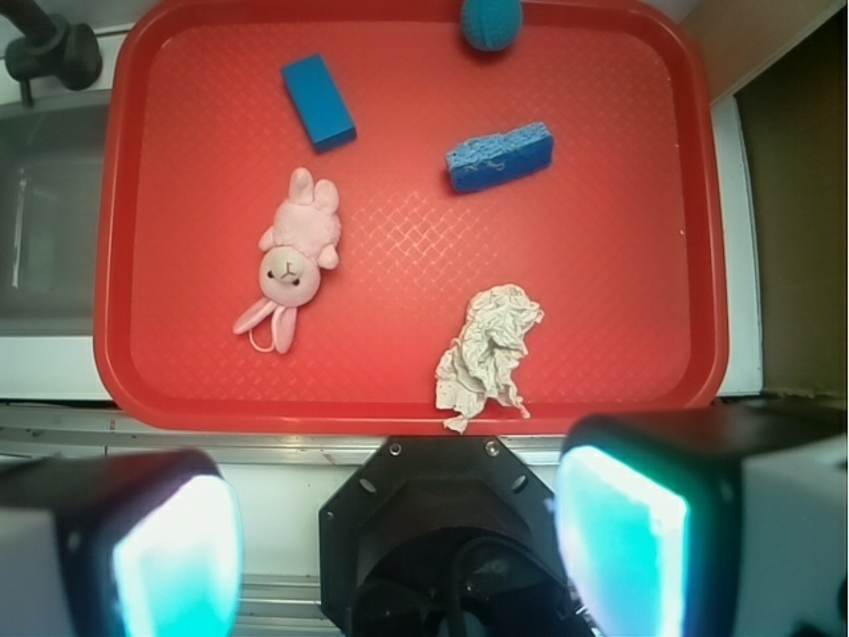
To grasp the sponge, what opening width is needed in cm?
3.1 centimeters
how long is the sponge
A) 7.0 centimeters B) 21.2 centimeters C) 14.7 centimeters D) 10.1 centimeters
A
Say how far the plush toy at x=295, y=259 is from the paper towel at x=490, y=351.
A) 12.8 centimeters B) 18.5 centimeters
A
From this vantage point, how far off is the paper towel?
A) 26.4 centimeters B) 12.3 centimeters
A
